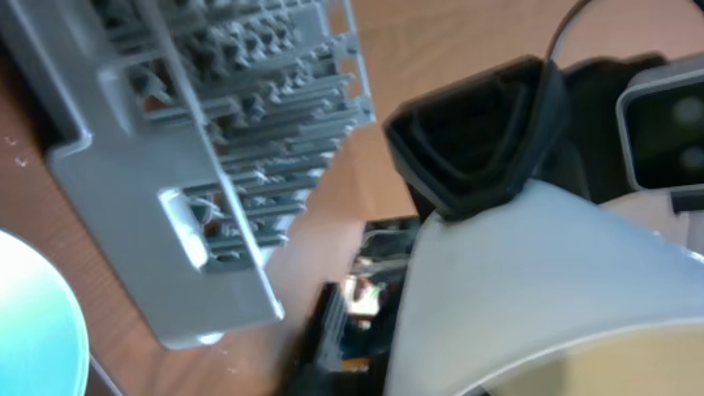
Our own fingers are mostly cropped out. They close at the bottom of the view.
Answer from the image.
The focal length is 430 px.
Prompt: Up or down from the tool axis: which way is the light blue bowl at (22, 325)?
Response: down

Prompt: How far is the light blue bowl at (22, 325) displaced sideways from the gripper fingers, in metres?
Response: 0.168 m to the left

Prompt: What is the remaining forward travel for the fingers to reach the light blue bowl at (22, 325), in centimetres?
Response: 8.7 cm

